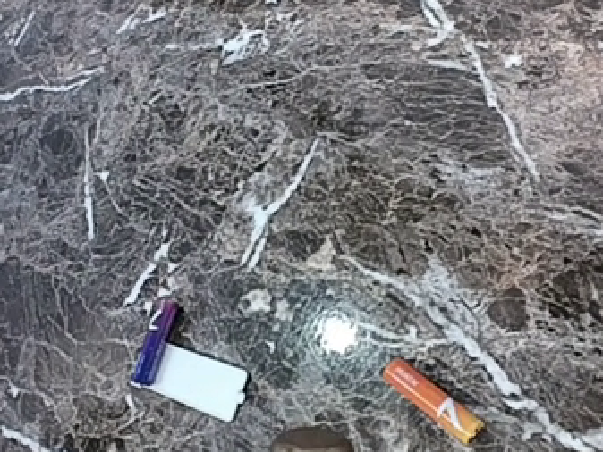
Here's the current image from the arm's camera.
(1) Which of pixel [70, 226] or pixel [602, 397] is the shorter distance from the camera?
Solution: Pixel [602, 397] is closest.
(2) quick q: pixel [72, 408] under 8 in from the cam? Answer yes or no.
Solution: no
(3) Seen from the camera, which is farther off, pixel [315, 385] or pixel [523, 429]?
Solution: Pixel [315, 385] sits farther back.
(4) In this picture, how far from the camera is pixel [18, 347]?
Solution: 13.2 in.
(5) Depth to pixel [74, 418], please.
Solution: Maybe 11.6 in.
